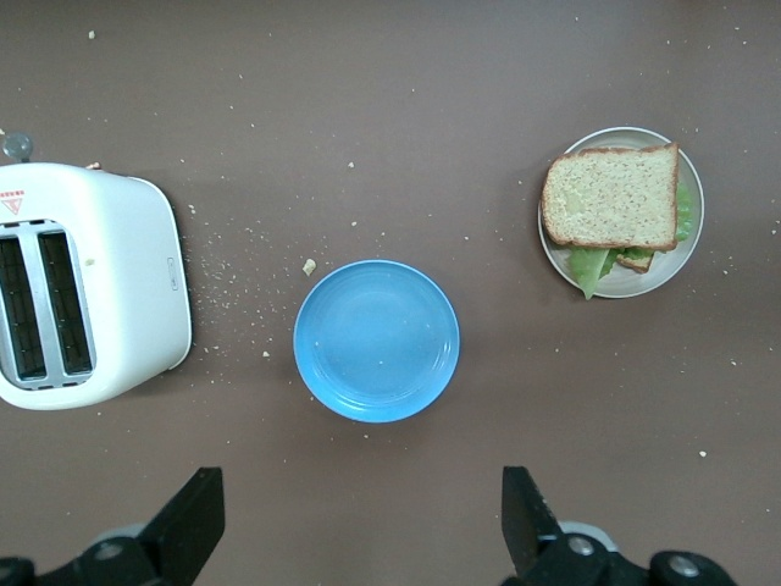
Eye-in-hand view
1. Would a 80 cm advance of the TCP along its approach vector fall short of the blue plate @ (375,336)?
Nope.
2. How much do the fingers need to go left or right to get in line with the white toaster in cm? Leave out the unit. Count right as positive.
-25.4
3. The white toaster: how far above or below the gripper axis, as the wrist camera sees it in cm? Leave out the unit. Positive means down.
-3.3
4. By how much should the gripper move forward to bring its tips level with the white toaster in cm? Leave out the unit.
25.3
